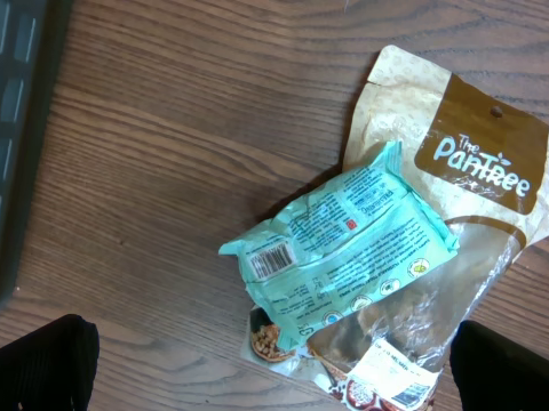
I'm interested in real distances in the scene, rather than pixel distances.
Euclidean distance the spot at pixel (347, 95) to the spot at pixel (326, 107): 0.6 inches
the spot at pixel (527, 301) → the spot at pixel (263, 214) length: 7.5 inches
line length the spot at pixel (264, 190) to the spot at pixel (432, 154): 4.3 inches
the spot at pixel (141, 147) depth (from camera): 10.4 inches
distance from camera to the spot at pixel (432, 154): 8.4 inches
